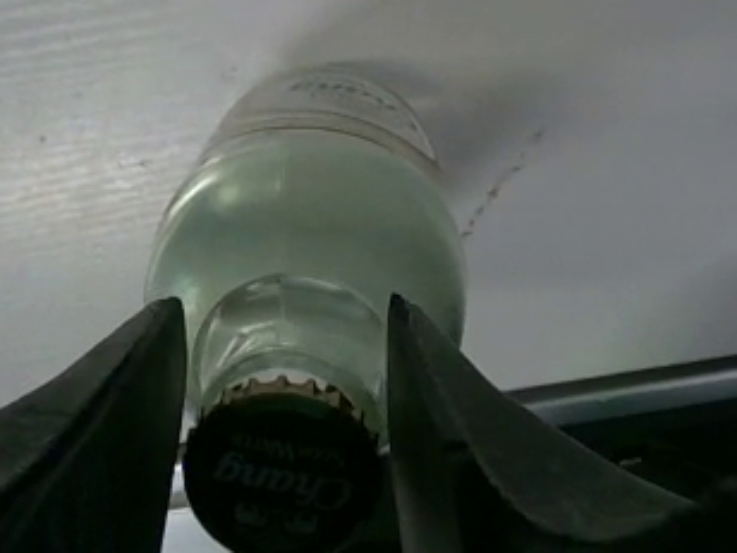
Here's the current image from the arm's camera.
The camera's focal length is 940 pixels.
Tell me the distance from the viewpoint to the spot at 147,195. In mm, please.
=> 288 mm
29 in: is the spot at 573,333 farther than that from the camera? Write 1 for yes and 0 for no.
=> 0
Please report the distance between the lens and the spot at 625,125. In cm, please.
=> 28.0 cm
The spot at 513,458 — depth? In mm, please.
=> 88 mm
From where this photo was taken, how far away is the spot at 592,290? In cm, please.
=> 30.1 cm
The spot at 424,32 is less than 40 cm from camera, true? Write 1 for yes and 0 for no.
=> 1
